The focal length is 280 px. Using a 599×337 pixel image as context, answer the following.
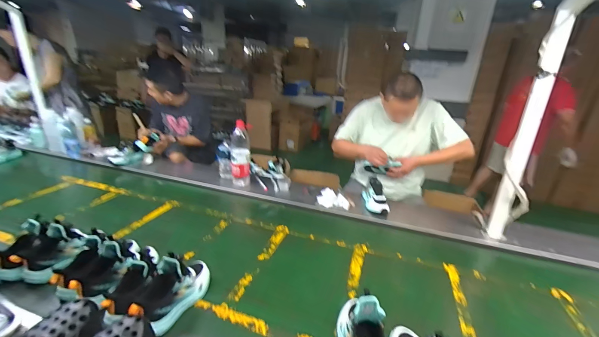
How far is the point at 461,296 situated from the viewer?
2.535ft

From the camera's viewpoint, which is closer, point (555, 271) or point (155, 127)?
point (555, 271)

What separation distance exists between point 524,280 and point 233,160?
3.909 ft

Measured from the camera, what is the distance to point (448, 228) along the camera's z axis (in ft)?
3.952

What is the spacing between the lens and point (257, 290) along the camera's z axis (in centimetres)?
76.6

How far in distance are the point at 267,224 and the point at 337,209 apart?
31.2 centimetres

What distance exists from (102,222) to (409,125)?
1.431m

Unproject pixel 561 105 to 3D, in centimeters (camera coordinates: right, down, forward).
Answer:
(181.6, -43.6, 190.5)

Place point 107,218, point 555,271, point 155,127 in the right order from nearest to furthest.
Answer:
point 555,271 < point 107,218 < point 155,127

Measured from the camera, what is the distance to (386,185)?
1.410 meters

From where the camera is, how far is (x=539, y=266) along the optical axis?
92.6 cm

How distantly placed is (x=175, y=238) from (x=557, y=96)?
249.6cm

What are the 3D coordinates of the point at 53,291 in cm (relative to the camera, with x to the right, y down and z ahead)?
(-60.2, 30.1, 67.4)

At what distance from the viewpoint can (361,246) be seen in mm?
967

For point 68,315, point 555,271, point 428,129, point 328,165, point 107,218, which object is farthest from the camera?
point 328,165

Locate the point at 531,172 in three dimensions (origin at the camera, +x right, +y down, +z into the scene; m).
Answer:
(1.814, 0.029, 2.149)

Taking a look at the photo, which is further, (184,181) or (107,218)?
(184,181)

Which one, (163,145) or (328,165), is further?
(328,165)

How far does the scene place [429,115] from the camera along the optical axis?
1.354 meters

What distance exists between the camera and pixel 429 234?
45.80 inches

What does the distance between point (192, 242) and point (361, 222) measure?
67.6 centimetres

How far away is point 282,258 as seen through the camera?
0.905 meters

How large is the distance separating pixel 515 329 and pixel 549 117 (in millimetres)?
1914
